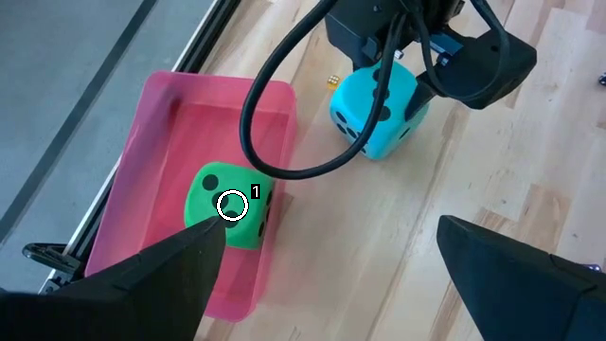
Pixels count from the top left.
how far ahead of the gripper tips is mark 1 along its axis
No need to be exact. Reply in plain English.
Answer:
17cm in the pointing direction.
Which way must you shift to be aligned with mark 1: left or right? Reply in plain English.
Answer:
Hmm, left.
